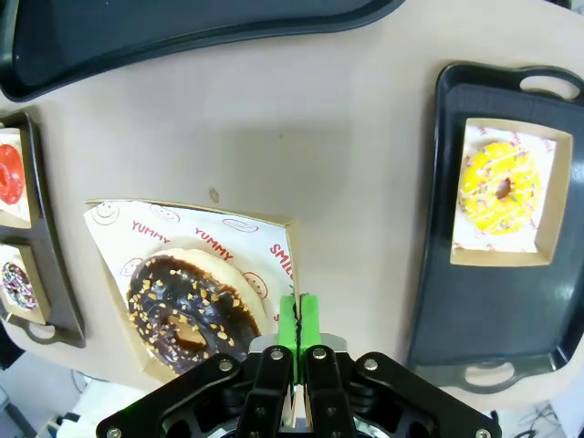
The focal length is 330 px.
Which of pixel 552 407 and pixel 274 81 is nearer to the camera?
pixel 274 81

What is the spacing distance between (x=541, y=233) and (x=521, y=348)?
18.7 centimetres

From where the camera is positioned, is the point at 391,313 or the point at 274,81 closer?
the point at 274,81

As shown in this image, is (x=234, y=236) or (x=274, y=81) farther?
(x=274, y=81)

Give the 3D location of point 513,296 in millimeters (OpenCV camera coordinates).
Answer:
(276, 86, 345)

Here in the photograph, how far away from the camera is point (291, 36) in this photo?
28.7cm

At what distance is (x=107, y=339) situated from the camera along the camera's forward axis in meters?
0.465

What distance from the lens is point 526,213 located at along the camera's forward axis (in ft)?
0.899

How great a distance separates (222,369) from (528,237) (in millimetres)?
358

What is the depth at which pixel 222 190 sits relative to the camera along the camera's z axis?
351 mm

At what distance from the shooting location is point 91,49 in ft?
1.006

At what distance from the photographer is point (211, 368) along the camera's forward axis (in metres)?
0.099

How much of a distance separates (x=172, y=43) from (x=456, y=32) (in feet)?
0.957

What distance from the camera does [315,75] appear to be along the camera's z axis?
298 millimetres

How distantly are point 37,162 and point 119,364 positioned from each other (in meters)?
0.353

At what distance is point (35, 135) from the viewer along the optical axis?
0.336 meters

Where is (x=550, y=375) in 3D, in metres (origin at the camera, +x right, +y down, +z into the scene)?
(0.427, 0.245, 0.389)
